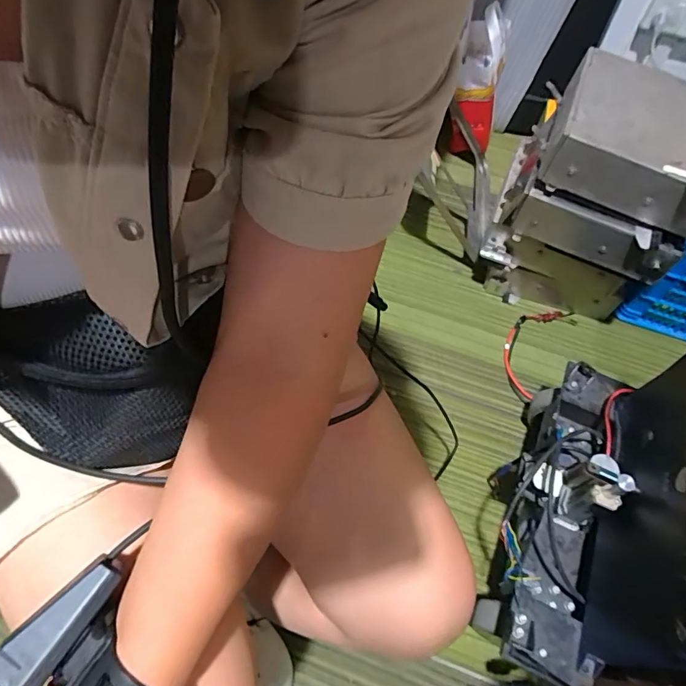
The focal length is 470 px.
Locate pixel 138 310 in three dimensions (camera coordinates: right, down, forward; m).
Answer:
(-0.090, -0.015, 0.209)

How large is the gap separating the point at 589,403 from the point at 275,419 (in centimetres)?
61.9

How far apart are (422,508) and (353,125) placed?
303mm

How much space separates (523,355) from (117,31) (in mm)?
937

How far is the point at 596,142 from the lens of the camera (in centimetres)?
66.9

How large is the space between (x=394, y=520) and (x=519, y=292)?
30.30 inches

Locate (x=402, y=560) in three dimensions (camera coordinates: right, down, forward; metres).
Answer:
(0.046, 0.165, 0.359)

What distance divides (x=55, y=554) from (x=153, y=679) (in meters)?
0.119

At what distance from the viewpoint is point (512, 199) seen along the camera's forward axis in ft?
2.686

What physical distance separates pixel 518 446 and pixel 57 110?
0.854 m

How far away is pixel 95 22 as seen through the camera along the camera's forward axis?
0.427 feet

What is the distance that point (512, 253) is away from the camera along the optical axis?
901mm

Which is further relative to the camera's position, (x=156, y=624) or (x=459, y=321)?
(x=459, y=321)

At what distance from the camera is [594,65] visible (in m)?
0.746

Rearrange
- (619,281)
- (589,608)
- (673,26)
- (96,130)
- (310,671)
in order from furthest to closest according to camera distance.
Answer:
(673,26) > (619,281) > (310,671) > (589,608) > (96,130)

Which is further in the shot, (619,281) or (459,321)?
(459,321)

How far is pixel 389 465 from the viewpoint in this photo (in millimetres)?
388

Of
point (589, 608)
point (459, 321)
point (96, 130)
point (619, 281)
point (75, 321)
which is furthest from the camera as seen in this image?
point (459, 321)

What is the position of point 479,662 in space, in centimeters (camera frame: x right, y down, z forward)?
(19.6, 45.6, 67.7)

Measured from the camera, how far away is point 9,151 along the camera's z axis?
0.523 ft

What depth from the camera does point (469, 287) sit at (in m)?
1.051

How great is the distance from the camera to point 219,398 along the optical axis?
0.253 m
